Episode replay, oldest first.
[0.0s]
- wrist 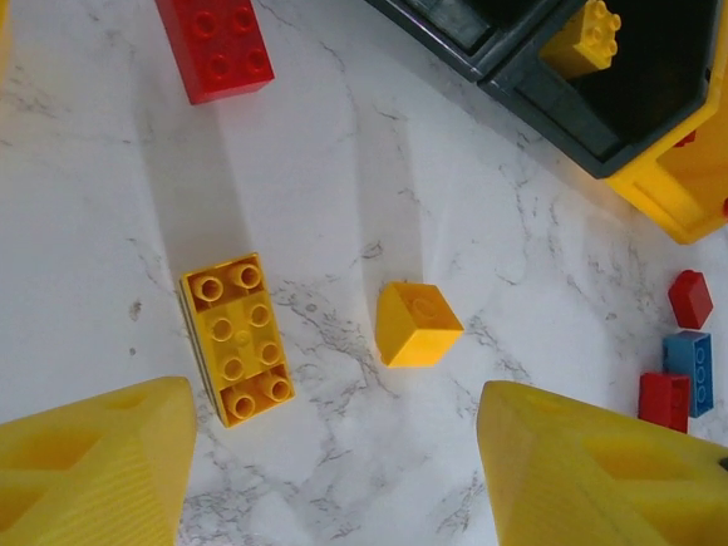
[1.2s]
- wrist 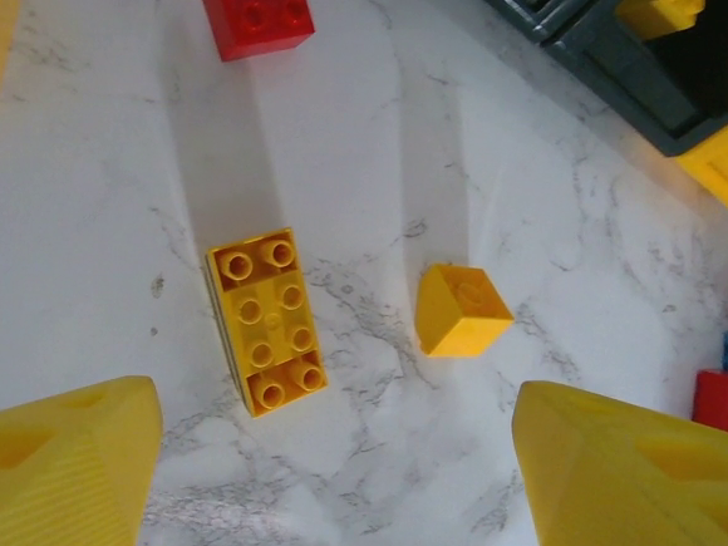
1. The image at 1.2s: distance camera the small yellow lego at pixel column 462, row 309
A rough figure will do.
21 cm
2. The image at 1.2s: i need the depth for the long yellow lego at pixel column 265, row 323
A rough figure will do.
18 cm
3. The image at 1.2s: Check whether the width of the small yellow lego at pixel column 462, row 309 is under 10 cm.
yes
